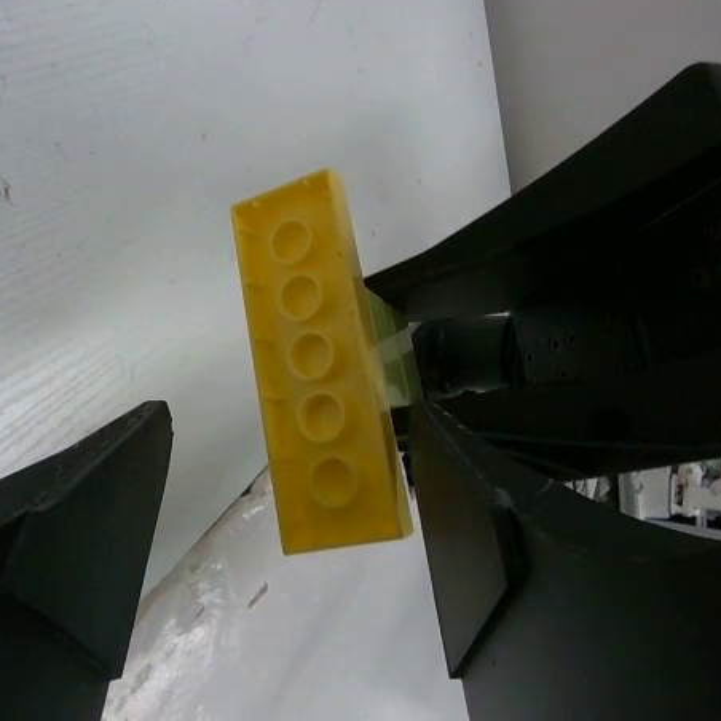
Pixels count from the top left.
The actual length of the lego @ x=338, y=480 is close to 3.7 in.
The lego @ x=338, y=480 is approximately 1.3 in in width.
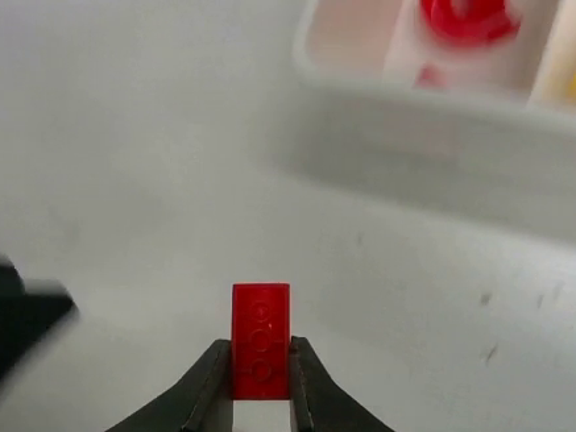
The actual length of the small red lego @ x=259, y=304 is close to 1.2 in.
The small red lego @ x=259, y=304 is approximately 0.6 in in width.
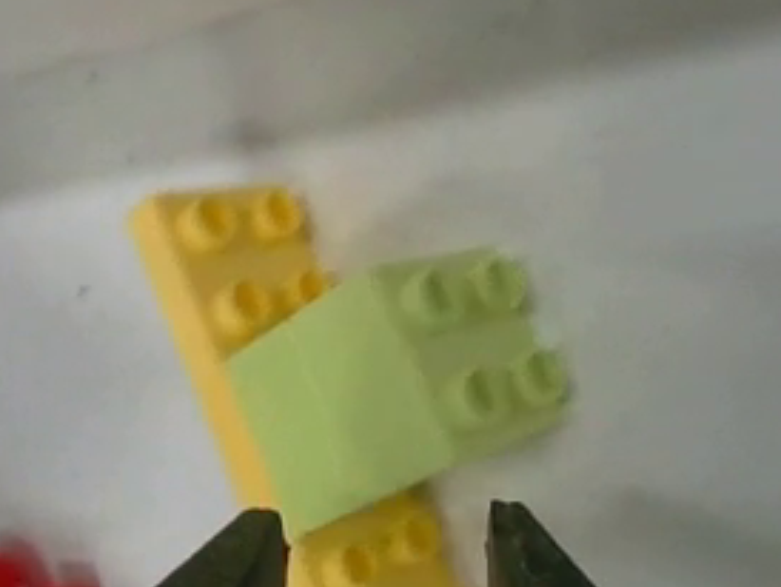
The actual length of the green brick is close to 1.9 in.
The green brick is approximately 1.2 in in width.
